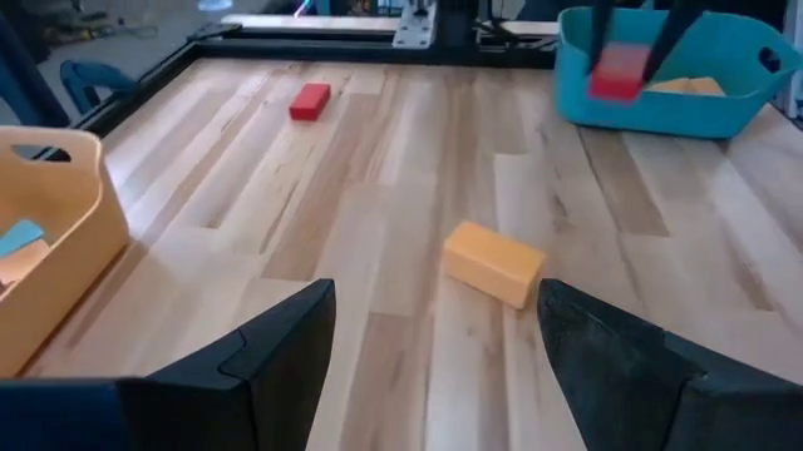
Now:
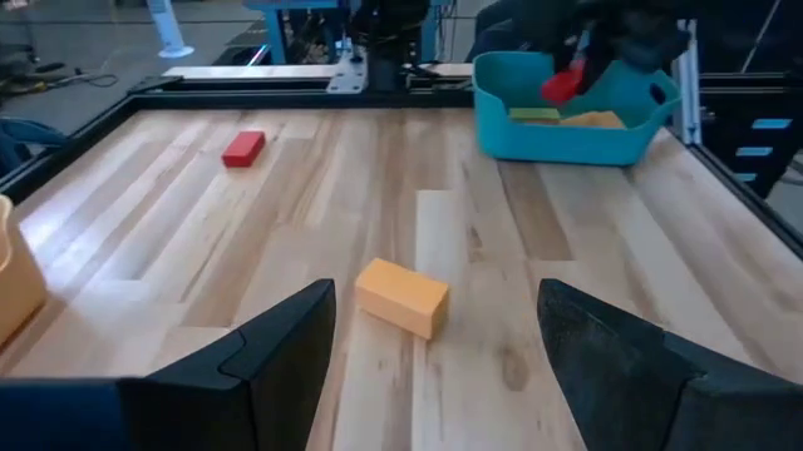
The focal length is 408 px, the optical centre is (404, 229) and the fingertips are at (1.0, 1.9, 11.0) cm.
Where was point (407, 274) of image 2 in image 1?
[499, 240]
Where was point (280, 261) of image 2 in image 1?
[356, 219]
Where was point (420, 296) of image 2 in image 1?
[515, 263]
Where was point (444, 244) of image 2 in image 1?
[527, 212]
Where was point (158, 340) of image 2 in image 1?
[240, 290]
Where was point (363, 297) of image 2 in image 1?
[451, 260]
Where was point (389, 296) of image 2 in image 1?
[481, 260]
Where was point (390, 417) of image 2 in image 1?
[484, 387]
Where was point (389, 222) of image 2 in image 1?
[467, 185]
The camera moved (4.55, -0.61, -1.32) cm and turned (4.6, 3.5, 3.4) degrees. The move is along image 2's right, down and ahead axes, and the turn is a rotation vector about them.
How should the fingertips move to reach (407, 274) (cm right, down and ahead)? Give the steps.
In image 1: (499, 240)
Lens distortion: small
Without the rotation = (499, 240) rotated by (-4.6, -3.5, -3.4) degrees = (475, 268)
Shift in x = 475 - 407 = 68 px
Pixels from centre = 475 - 404 = 71 px
Depth = (focal length * move right - pixels from centre * move ahead) / shift = (408 * 4.55 - 71 * (-1.32)) / 68 = (1856.4 - (-93.72)) / 68 = 1950.12 / 68 = 28.7 cm
Right of the camera = (x - centre x) * depth / focal length = (407 - 404) * 28.7 / 408 = 0.2 cm
Down from the camera = (y - centre y) * depth / focal length = (274 - 229) * 28.7 / 408 = 3.2 cm
From the fingertips = (right, down, depth) - fingertips = (0.2, 3.2, 28.7) - (1.0, 1.9, 11.0) = (-0.8, 1.3, 17.7) cm
Is that point where the fingertips would close? no
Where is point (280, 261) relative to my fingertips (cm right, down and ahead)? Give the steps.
In image 1: (356, 219)
Lens distortion: small
Without the rotation = (356, 219) rotated by (-4.6, -3.5, -3.4) degrees = (331, 255)
Shift in x = 331 - 280 = 51 px
Pixels from centre = 331 - 404 = -73 px
Depth = (focal length * move right - pixels from centre * move ahead) / shift = (408 * 4.55 - (-73) * (-1.32)) / 51 = (1856.4 - 96.36) / 51 = 1760.04 / 51 = 34.5 cm
Right of the camera = (x - centre x) * depth / focal length = (280 - 404) * 34.5 / 408 = -10.5 cm
Down from the camera = (y - centre y) * depth / focal length = (261 - 229) * 34.5 / 408 = 2.7 cm
From the fingertips = (right, down, depth) - fingertips = (-10.5, 2.7, 34.5) - (1.0, 1.9, 11.0) = (-11.5, 0.8, 23.5) cm
Is that point where the fingertips would close? no
